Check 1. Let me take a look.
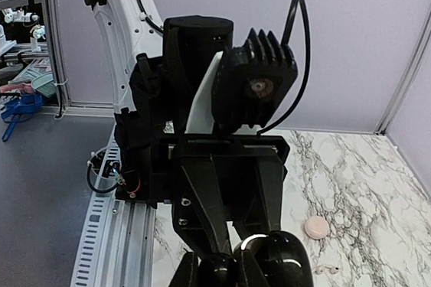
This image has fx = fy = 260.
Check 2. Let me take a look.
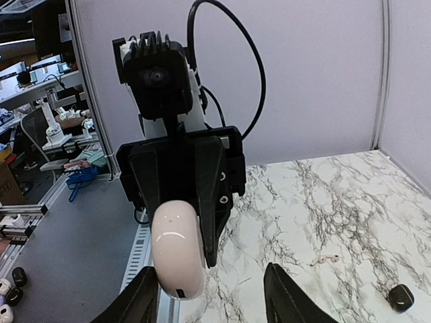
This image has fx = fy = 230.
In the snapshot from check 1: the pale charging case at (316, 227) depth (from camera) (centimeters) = 44.9
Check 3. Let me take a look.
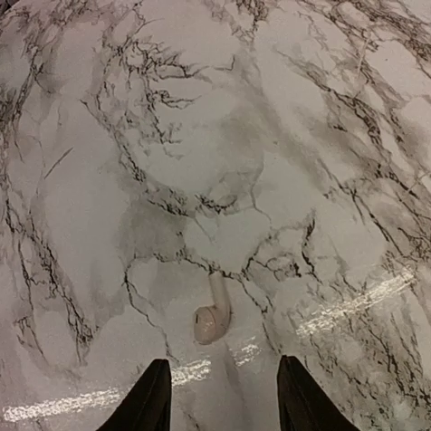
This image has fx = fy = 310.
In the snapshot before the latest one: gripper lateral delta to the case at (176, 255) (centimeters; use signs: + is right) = -1.4
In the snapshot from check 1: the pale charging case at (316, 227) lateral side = right
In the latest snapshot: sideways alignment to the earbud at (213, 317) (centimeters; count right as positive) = -0.5
